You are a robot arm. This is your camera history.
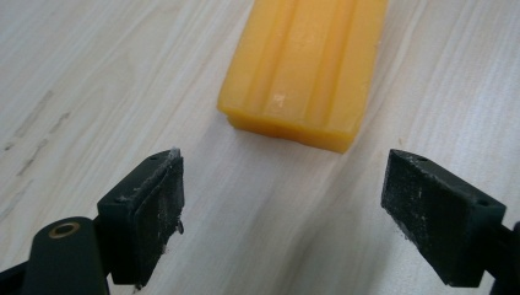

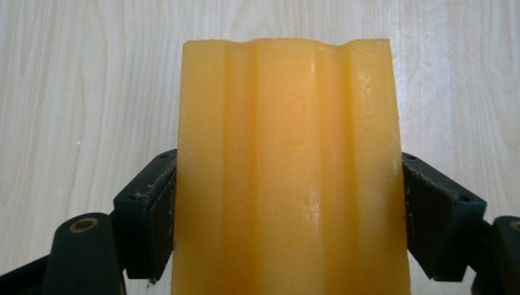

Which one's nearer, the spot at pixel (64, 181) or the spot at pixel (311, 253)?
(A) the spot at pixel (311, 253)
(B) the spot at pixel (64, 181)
A
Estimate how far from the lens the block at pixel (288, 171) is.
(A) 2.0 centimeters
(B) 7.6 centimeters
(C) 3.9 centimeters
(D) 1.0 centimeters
B
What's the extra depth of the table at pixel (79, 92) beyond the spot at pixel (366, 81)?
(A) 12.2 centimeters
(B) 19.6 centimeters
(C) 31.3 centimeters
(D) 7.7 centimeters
A
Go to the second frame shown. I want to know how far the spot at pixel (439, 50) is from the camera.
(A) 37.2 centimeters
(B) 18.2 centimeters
B
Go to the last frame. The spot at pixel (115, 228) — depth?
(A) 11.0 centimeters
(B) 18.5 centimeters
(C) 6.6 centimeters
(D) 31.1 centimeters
C
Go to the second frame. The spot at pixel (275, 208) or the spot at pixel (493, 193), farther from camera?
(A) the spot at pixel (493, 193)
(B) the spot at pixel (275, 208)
A
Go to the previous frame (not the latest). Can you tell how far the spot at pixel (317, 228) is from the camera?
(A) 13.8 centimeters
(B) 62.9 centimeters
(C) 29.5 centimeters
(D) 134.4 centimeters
A
